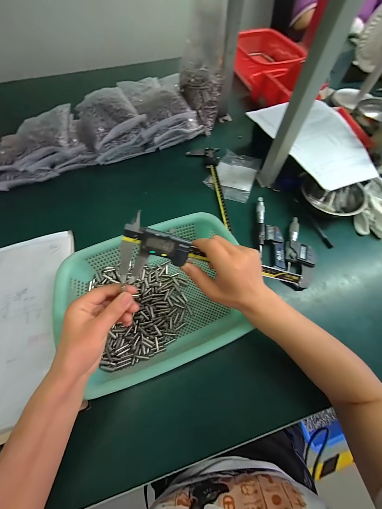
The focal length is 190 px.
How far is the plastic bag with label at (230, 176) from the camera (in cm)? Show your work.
Edges: (243, 155), (227, 199)
Actual span ≈ 12.2 cm
Span in pixels = √((243 - 227)² + (199 - 155)²) = 47 px
Depth = focal length · actual span / span in pixels = 190 · 12.2 / 47 = 49.3 cm
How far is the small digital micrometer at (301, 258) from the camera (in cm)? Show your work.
Edges: (297, 218), (294, 288)
Actual span ≈ 14.0 cm
Span in pixels = √((297 - 294)² + (288 - 218)²) = 70 px
Depth = focal length · actual span / span in pixels = 190 · 14.0 / 70 = 38.0 cm
